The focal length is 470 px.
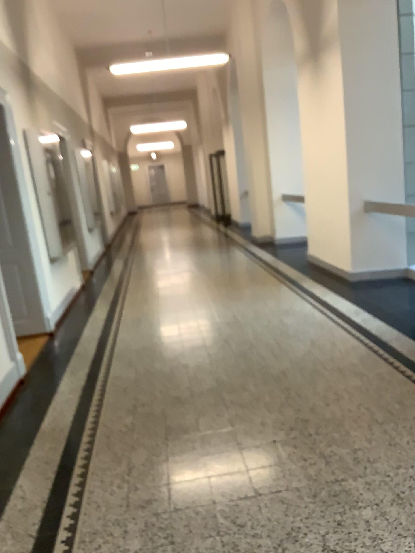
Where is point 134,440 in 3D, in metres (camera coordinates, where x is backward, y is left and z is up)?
(-2.75, 0.44, -0.97)

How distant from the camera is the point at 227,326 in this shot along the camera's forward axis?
4.53 metres

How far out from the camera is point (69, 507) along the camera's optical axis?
7.40 ft

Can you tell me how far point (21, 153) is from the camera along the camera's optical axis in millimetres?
4734

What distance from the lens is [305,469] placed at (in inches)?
91.1

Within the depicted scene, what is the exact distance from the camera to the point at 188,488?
228cm

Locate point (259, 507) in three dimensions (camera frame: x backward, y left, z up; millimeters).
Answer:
(-2094, -228, -1040)

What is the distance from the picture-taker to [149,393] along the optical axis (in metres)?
3.33

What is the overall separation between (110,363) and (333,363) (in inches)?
71.7

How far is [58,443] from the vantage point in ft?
9.28

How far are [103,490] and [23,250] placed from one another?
3.06 meters

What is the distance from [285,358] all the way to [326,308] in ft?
4.04

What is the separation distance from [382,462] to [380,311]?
2346mm

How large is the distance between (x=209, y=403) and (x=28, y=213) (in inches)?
115

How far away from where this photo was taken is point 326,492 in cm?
214

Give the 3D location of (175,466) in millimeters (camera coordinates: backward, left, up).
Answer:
(-2453, 174, -1004)

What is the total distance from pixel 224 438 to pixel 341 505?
31.0 inches

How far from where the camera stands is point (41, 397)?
3451 millimetres
